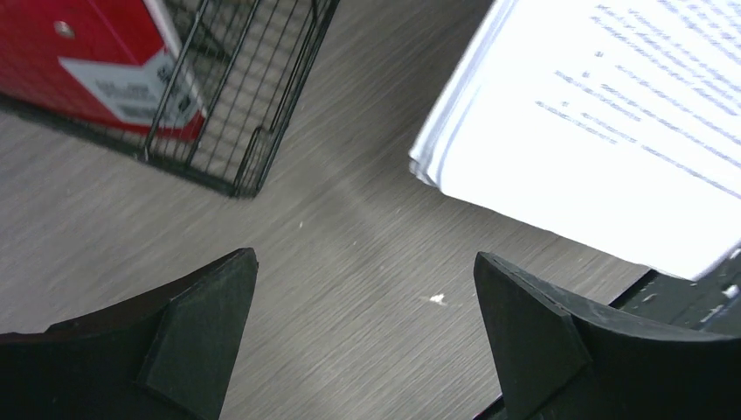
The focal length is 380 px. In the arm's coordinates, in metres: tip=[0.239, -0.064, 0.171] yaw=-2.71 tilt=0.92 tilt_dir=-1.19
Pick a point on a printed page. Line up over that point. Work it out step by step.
Printed page: at (592, 149)
Spot straight below the gripper: (353, 243)
Gap right in the picture ≈ 0.105 m
Gap up in the picture ≈ 0.047 m
Picture right, in the arm's axes = (cos(yaw), sin(yaw)) = (cos(-2.71), sin(-2.71)) = (-0.908, -0.418)
Picture up, in the arm's axes = (-sin(yaw), cos(yaw)) = (0.418, -0.908)
Move = gap right × picture right + gap up × picture up = 0.105 × (-0.908, -0.418) + 0.047 × (0.418, -0.908) = (-0.076, -0.087) m
New position = tip + move = (0.239, -0.064) + (-0.076, -0.087) = (0.163, -0.151) m
Distance to move = √((-0.076)² + (-0.087)²) = 0.116 m
Lined up already (within 0.02 m)? 0.116 ≥ 0.02, so no
